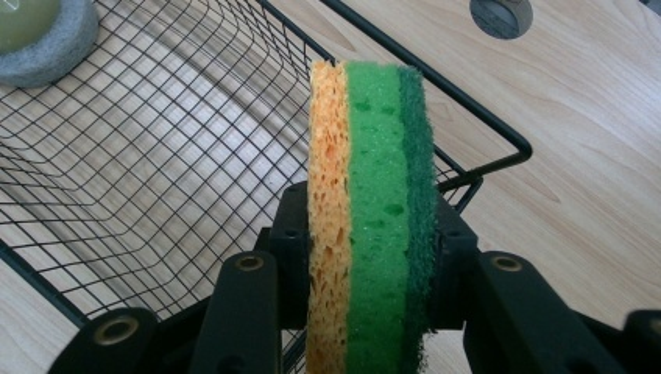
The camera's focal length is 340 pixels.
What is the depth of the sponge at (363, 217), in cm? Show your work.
Real size ~ 2.8 cm
Opposite edges: (308, 217), (433, 218)
Apparent size = sqrt((433 - 308)**2 + (218 - 217)**2) = 125 px
Distance = focal length * real size / apparent size = 340 * 2.8 / 125 = 7.6 cm
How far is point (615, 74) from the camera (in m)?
0.252
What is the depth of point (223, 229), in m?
0.207
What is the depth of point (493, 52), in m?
0.248
